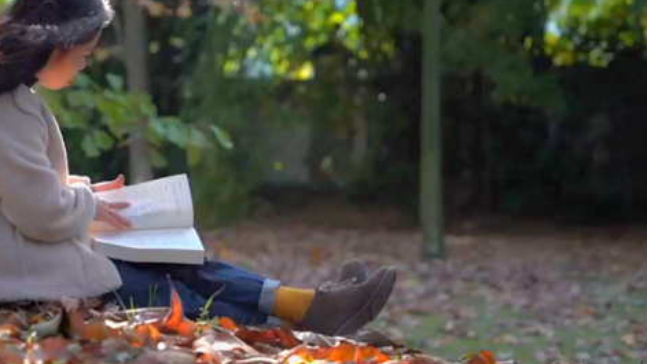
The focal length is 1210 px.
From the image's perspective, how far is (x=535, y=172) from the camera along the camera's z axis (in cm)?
1456

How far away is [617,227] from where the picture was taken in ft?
47.2

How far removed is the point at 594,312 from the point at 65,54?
550 centimetres

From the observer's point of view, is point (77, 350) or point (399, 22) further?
point (399, 22)

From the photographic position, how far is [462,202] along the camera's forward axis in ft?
48.2

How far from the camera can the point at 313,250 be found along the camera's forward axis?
11.6m

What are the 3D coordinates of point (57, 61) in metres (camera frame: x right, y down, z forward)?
(-0.92, -0.42, 4.17)

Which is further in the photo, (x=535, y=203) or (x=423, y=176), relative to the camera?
(x=535, y=203)

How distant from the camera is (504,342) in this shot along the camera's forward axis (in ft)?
25.0

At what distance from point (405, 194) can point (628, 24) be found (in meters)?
3.22

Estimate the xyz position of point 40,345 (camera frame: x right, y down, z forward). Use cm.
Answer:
(-75, 43, 319)

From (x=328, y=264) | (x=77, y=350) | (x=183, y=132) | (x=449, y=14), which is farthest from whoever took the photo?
(x=449, y=14)

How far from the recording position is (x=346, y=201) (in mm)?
14551

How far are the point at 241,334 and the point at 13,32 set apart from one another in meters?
1.30

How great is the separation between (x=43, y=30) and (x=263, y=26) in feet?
29.3

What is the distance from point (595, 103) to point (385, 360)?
36.7 feet

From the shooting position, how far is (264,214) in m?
14.2

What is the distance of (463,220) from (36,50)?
1084cm

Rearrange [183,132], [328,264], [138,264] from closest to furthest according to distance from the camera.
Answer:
[138,264] < [183,132] < [328,264]

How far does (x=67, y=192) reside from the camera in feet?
13.5

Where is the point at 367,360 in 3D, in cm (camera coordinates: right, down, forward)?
(13, 53, 362)

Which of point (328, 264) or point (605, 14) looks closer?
point (328, 264)

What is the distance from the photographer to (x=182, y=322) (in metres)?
3.74
